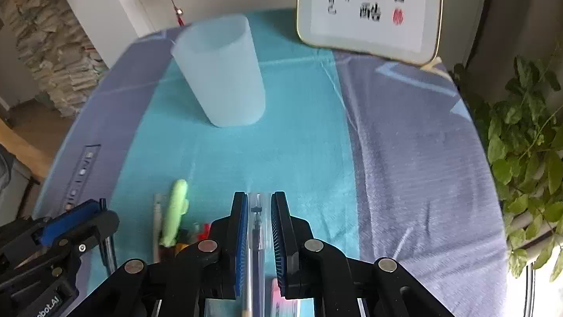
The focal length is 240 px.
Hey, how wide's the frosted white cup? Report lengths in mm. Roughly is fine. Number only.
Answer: 66
